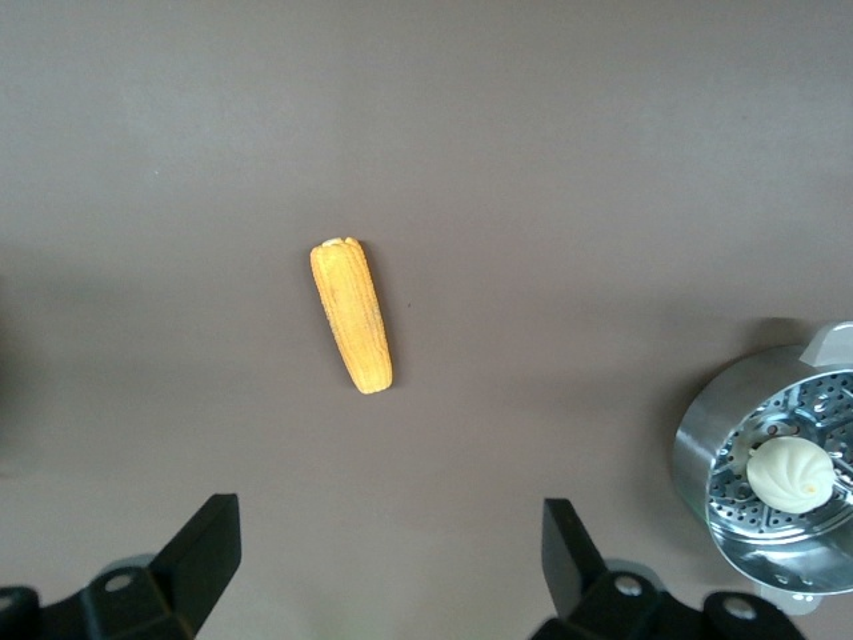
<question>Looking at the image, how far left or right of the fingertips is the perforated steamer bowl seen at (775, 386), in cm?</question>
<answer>right by 32.7</answer>
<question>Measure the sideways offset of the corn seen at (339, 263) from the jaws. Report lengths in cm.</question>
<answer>left by 7.0</answer>
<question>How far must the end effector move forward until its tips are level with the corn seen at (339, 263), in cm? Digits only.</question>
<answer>32.5</answer>
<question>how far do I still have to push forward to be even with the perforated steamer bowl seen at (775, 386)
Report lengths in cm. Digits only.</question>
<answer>29.5</answer>
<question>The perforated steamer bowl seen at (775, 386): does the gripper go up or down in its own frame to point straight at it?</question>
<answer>down</answer>
